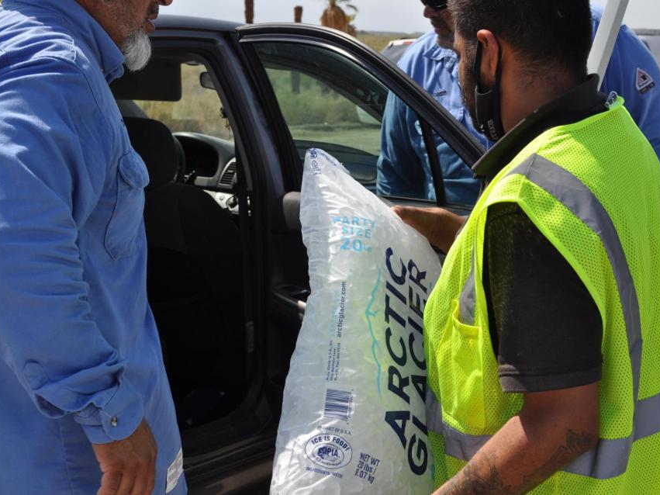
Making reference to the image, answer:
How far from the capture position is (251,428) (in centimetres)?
265

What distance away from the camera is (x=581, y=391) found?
1289mm

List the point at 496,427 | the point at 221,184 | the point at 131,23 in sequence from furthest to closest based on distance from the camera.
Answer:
the point at 221,184
the point at 131,23
the point at 496,427

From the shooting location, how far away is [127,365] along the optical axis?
1.65 meters

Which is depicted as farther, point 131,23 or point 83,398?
point 131,23

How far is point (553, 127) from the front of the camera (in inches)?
55.8

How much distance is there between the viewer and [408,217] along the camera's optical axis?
2.18 m

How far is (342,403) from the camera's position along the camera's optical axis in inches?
71.0

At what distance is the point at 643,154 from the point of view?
1.47m

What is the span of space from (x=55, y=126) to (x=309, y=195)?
2.57ft

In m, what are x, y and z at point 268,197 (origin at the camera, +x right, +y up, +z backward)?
(-0.21, 0.17, -2.75)

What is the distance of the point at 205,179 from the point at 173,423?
2425 millimetres

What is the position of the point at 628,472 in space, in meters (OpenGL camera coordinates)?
(0.52, -0.39, -1.43)

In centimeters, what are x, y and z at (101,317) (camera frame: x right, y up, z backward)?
(-45, -14, -160)

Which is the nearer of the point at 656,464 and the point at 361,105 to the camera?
the point at 656,464

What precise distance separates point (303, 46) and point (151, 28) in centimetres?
105

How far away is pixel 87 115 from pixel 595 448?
3.57 feet

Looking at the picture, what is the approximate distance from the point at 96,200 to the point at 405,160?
5.55 ft

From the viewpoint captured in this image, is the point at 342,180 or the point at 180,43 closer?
the point at 342,180

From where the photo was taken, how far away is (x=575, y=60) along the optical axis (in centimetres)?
143

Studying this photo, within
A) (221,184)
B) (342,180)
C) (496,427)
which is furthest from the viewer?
(221,184)

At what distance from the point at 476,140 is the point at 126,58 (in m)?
1.24

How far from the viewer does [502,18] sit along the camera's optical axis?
4.64 feet
